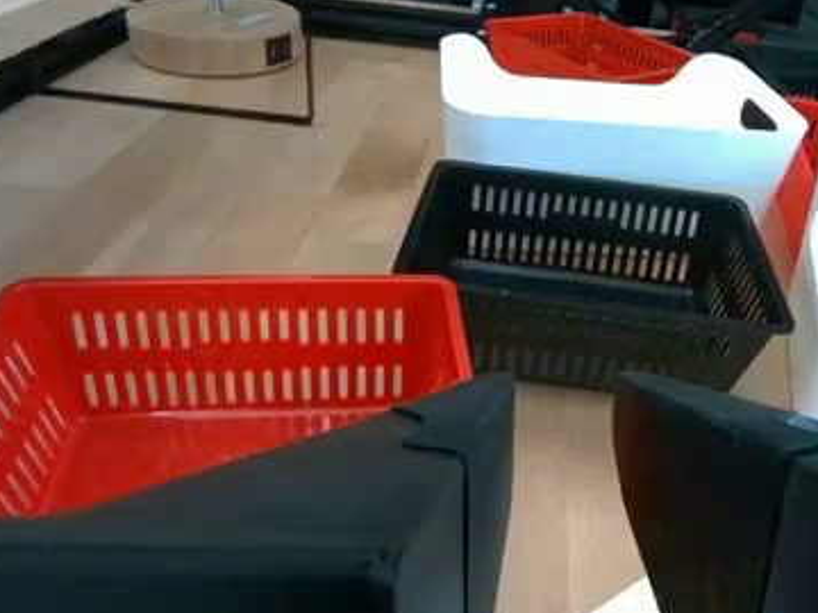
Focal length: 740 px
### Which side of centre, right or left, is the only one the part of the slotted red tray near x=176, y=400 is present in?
left

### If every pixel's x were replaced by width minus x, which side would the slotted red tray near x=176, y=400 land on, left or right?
right

